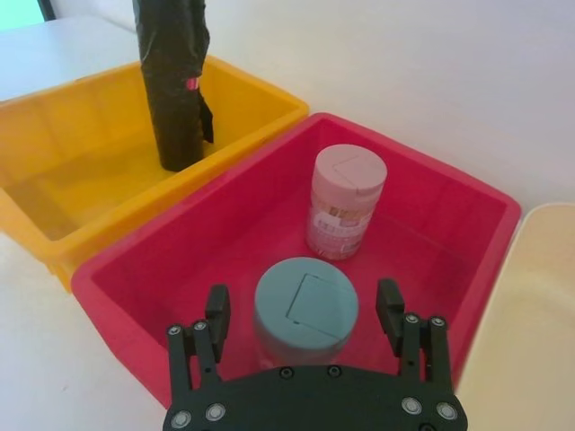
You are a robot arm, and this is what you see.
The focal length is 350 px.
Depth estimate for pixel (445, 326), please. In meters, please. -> From where the picture was taken, pixel (445, 326) is about 0.145 m away.
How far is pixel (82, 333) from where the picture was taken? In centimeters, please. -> From the viewpoint of this photo, pixel (82, 333) is 22.5 cm away.
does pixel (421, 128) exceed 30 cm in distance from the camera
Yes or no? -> Yes.
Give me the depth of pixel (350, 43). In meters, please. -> Pixel (350, 43) is at a depth of 0.361 m.
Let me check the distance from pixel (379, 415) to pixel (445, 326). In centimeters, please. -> The estimated distance from pixel (445, 326) to pixel (379, 415) is 6.2 cm.
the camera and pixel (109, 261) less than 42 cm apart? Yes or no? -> Yes.
